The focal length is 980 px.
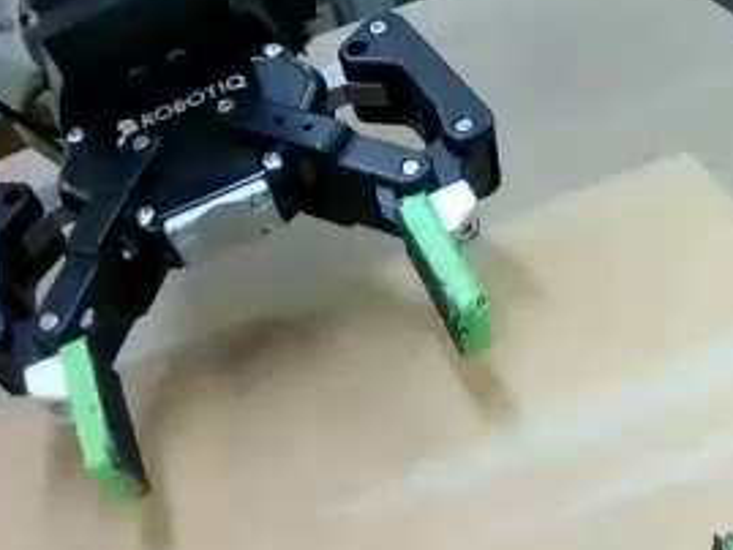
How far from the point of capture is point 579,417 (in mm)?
235

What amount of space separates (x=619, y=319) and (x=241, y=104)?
0.383 feet

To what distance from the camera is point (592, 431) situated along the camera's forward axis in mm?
230

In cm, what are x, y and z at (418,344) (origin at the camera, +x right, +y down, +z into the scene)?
(1.4, 1.9, 27.1)

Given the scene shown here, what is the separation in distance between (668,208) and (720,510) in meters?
0.11

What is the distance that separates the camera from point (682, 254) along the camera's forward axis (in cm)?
26.9

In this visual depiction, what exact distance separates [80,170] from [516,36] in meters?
0.45

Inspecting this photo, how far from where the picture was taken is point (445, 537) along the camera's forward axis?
0.22 metres

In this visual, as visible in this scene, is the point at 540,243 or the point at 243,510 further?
the point at 540,243

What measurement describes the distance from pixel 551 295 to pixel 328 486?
0.272 ft

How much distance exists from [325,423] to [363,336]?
0.108 ft

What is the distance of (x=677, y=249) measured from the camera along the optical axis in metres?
0.27

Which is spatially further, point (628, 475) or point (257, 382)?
point (257, 382)

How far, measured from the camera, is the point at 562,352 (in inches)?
9.97

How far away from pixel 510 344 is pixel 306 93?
0.09m

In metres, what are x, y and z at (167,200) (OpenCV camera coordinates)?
(-0.053, -0.020, 0.260)

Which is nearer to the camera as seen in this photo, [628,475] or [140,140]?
[628,475]

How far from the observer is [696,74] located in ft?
1.81

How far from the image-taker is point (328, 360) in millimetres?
277

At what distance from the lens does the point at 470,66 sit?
63.8 cm

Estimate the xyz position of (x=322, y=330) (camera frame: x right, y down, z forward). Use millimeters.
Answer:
(-13, 16, 287)
